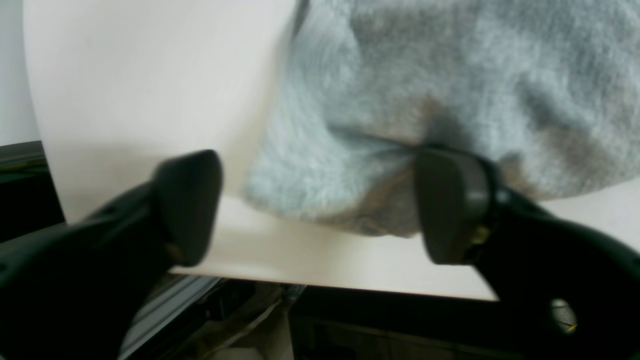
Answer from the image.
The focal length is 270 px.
Of pixel <274, 38> and pixel <315, 272>, which sits deeper in the scene?
Answer: Pixel <315, 272>
